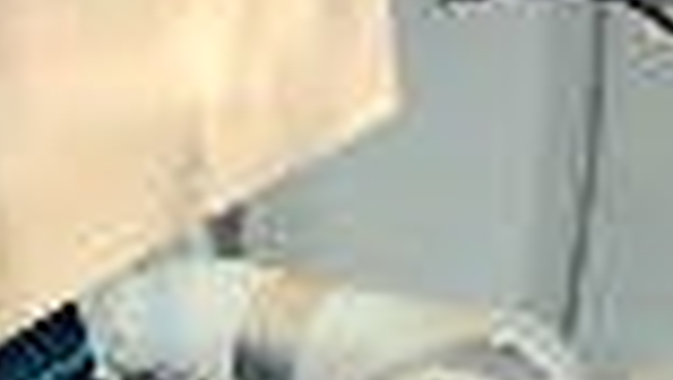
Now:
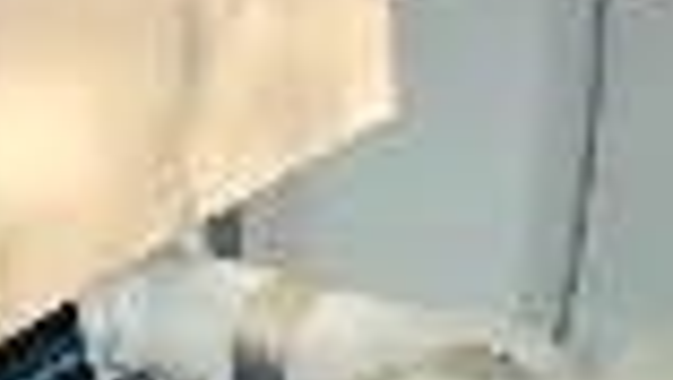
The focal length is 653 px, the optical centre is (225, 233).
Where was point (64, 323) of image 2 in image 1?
[67, 323]
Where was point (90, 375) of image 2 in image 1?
[95, 376]
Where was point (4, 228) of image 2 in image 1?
[6, 231]
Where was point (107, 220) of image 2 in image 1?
[110, 222]
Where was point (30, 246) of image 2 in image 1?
[32, 248]
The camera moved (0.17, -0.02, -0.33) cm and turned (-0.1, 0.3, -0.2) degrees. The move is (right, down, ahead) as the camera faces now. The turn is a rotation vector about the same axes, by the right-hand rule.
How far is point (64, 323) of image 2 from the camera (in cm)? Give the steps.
Match in image 1: (67, 323)
Lens distortion: small
Corrected for the turn = (67, 323) rotated by (0.1, -0.3, 0.2) degrees = (63, 321)
Disparity in y = 321 − 323 = -2 px, too small to triangulate
Depth ≈ 45.8 cm
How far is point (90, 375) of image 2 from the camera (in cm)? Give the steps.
Match in image 1: (95, 376)
Lens distortion: small
Corrected for the turn = (95, 376) rotated by (0.1, -0.3, 0.2) degrees = (91, 374)
Disparity in x = 91 − 90 = 1 px, too small to triangulate
Depth ≈ 48.2 cm
